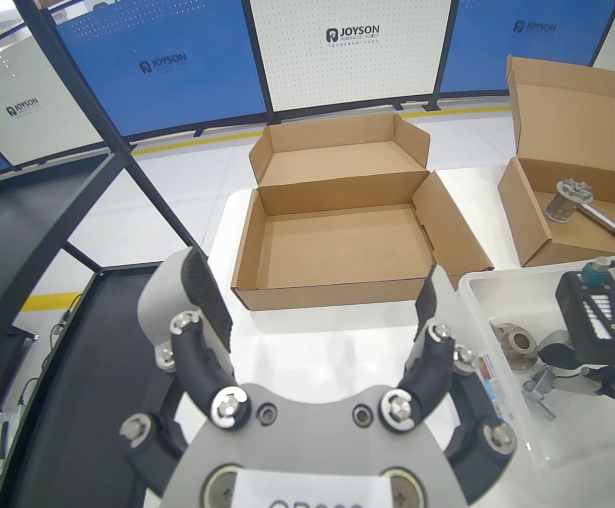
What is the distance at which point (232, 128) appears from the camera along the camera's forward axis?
6.541ft

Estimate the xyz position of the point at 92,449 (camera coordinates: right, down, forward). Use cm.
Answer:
(-41.5, 37.7, 40.0)

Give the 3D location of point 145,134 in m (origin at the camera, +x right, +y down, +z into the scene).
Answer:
(-1.347, -1.027, 1.867)

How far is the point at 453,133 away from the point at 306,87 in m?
1.19

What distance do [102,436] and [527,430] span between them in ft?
2.18

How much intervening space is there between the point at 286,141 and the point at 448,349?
582 mm

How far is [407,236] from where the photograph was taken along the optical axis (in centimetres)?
39.7

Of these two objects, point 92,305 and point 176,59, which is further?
point 176,59

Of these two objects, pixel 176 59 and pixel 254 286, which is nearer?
pixel 254 286

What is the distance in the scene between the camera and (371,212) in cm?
43.8

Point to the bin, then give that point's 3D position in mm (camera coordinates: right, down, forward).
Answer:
(480,288), at (196, 37, 251)

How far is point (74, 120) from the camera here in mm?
1718

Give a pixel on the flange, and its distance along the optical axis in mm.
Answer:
(516, 345), 256 mm

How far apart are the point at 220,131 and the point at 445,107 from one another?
6.595 feet

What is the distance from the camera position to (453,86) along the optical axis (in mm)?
1822

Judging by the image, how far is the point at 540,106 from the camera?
1.399 feet

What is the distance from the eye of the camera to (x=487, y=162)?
145.1 cm

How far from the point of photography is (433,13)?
1.44 m

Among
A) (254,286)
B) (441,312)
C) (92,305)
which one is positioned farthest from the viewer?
(92,305)
